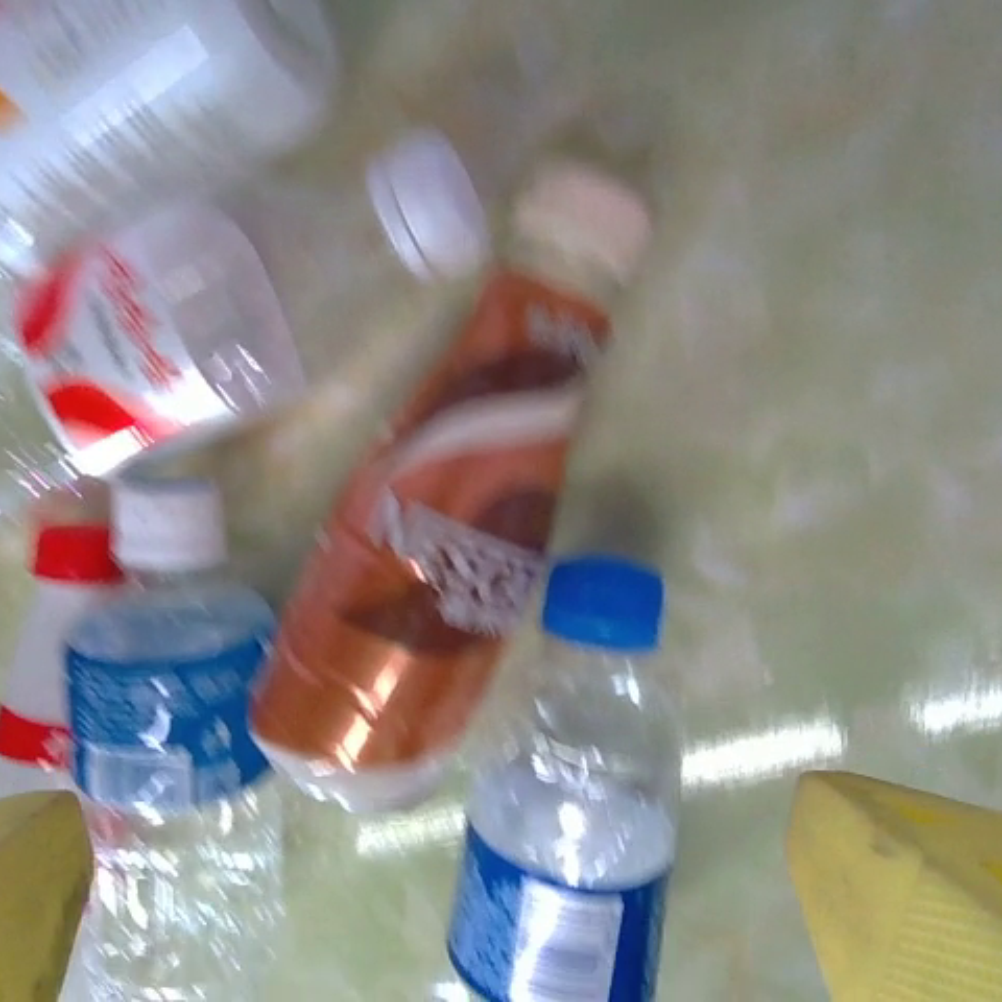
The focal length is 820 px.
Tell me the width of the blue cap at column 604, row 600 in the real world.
2.8 cm.
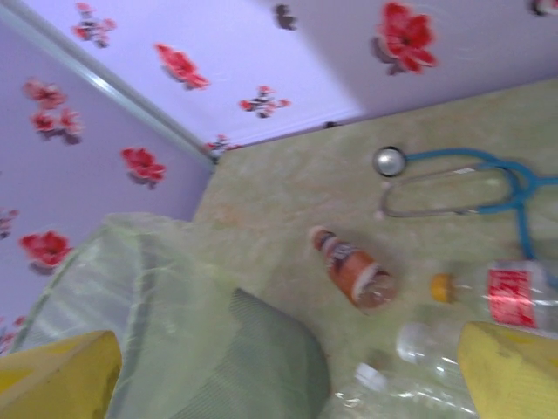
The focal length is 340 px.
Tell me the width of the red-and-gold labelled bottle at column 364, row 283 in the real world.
5.2 cm.
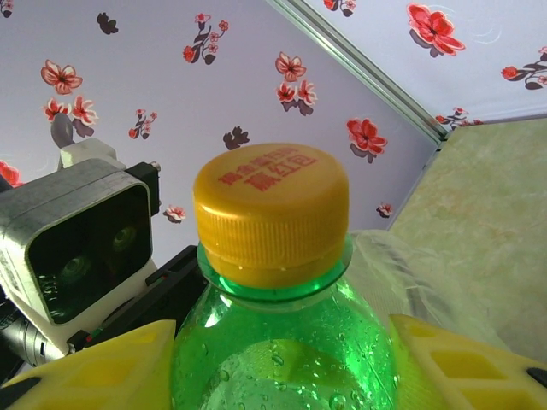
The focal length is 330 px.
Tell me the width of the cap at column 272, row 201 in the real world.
3.3 cm.
